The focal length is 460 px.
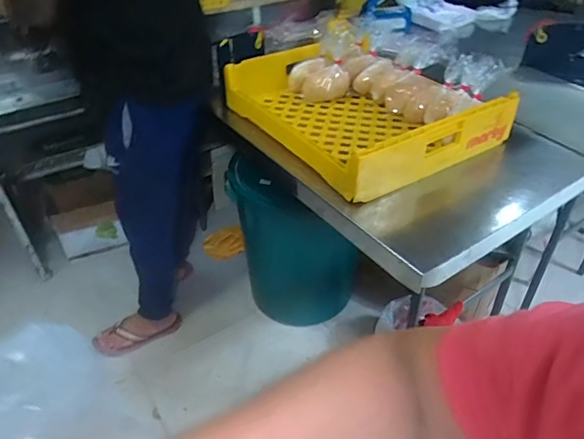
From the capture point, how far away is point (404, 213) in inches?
37.30

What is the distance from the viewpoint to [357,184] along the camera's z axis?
89.1 cm

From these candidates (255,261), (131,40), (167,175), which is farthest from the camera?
(255,261)

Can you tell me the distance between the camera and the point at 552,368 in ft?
0.66

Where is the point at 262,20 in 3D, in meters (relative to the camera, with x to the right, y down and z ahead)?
(-0.116, -0.772, 1.799)

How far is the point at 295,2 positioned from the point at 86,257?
131.5 cm

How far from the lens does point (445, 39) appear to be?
165.1cm

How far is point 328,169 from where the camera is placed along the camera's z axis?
3.094 ft

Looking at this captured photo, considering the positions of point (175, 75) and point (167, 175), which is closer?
point (175, 75)

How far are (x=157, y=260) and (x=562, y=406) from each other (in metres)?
1.39

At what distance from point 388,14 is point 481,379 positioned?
5.824ft

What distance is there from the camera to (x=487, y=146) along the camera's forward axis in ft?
3.56

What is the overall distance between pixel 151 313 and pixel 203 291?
0.747 feet

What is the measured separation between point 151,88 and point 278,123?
0.35m

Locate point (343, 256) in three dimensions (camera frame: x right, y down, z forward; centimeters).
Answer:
(14.6, 10.3, 130.2)

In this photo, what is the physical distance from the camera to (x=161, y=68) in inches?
45.15

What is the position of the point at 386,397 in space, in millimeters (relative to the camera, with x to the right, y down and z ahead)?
(53, 99, 258)

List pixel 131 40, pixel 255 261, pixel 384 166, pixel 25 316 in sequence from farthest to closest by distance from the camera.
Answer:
pixel 25 316, pixel 255 261, pixel 131 40, pixel 384 166

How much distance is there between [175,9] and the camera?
1130mm

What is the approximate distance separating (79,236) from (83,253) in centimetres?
7.4

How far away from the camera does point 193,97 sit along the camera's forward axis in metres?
1.23

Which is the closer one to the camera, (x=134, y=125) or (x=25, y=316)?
(x=134, y=125)

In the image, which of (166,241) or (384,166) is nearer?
(384,166)
